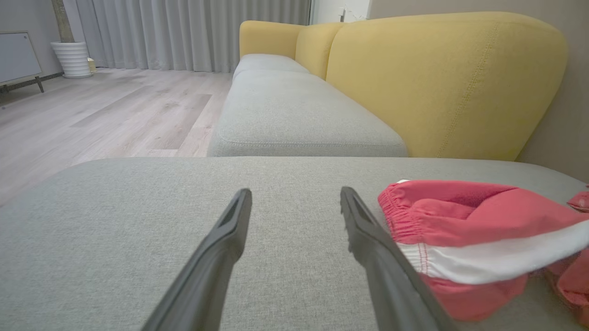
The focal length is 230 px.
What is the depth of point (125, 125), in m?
1.40
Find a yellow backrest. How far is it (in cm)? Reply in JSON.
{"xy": [453, 74], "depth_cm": 54.7}
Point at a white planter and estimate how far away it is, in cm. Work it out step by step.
Pixel: (70, 51)
Edge pixels: (60, 61), (87, 56)
Size in the image = sqrt((87 - 60)**2 + (61 - 56)**2) = 27 px
Physical size ~ 27.7 cm
Depth = focal length * physical size / size in the image = 230 * 27.7 / 27 = 236.0 cm
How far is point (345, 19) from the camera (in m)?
1.93
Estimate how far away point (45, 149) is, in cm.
107.8
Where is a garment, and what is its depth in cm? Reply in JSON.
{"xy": [479, 232], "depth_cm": 16.3}
